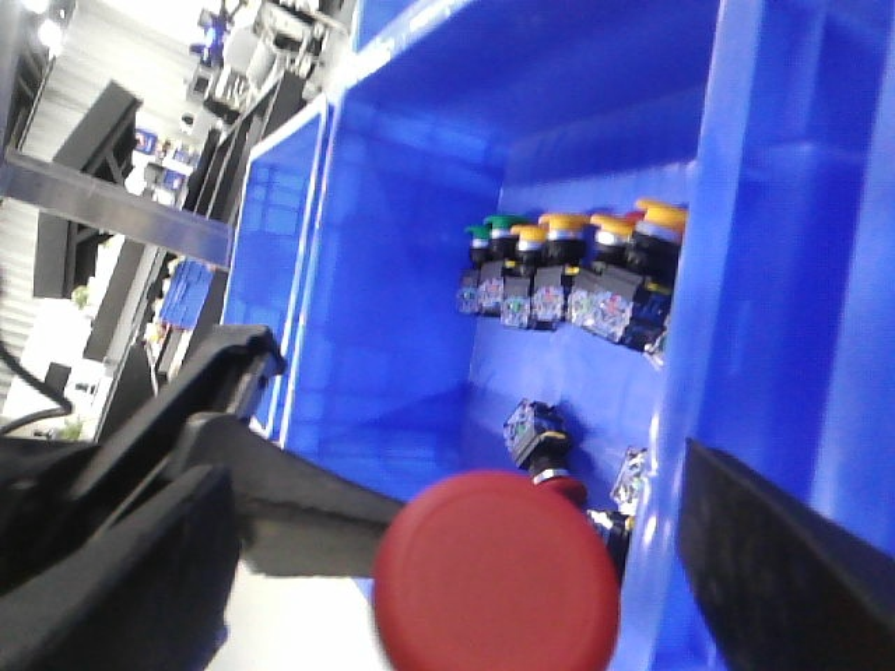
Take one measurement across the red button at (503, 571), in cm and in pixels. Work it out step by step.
True size: about 3.7 cm
Opposite edges: (374, 571), (614, 571)
Size in the image = 614 - 374 = 240 px
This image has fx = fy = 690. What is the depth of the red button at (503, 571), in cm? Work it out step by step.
Distance = focal length * true size / size in the image = 690 * 3.7 / 240 = 10.6 cm
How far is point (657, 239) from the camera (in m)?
0.40
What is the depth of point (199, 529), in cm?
10.1
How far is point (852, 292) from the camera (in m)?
0.15
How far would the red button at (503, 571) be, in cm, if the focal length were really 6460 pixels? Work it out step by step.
Distance = focal length * true size / size in the image = 6460 * 3.7 / 240 = 99.6 cm
